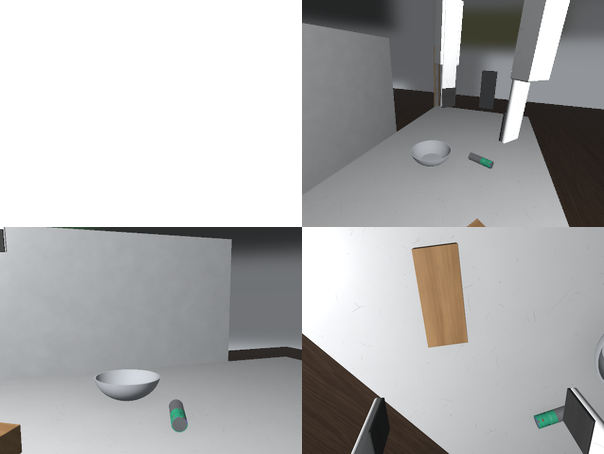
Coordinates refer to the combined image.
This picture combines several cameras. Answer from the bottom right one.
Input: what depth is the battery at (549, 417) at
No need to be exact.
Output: 40 centimeters
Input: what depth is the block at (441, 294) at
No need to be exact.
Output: 30 centimeters
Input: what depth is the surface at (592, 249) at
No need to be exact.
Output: 32 centimeters
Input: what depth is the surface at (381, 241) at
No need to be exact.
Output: 30 centimeters
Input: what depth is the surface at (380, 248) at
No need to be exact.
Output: 31 centimeters
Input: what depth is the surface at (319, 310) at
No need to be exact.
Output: 33 centimeters
